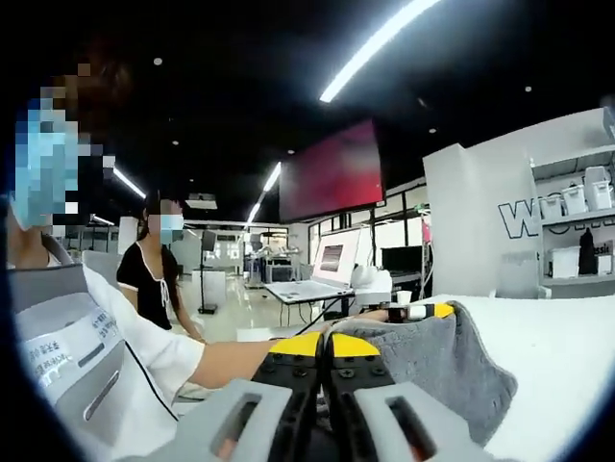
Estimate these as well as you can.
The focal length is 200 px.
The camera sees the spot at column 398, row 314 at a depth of 0.3 m.
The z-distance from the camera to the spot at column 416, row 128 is 2.2 m.
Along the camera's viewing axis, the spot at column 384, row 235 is 4.5 m out.
